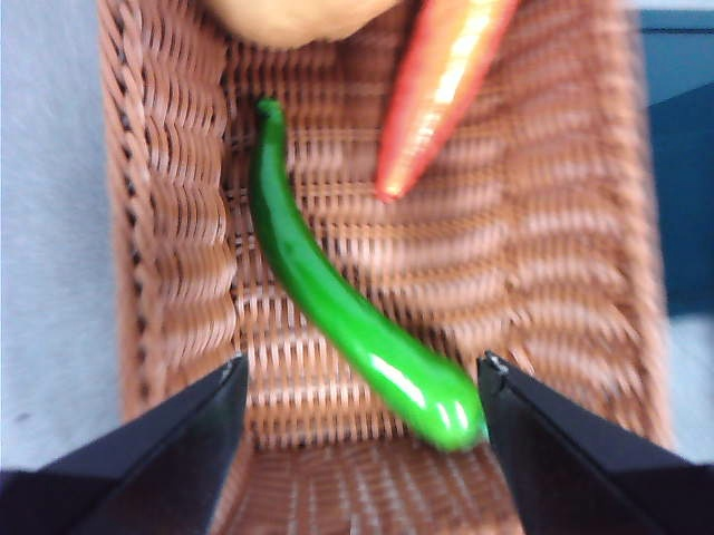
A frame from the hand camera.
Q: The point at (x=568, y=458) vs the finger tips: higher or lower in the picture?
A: In the picture, the point at (x=568, y=458) appears lower than the finger tips.
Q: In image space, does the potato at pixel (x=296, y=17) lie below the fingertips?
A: No.
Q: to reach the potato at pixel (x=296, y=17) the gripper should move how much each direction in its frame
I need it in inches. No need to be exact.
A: 1 inch to the left, 4 inches up and 4 inches forward, gripper frame.
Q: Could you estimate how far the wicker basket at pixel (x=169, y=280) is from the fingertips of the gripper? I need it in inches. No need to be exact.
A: It's 3 inches.
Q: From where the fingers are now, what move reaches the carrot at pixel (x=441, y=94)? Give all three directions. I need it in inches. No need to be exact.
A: It's 1 inch to the right, 3 inches up and 4 inches forward.
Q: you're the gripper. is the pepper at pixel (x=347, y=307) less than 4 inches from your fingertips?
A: yes
